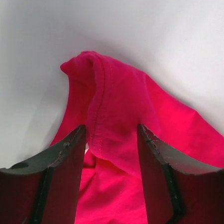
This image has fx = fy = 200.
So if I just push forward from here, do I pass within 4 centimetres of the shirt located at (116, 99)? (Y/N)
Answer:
Y
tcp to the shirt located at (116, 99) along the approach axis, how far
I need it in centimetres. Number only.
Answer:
1.4
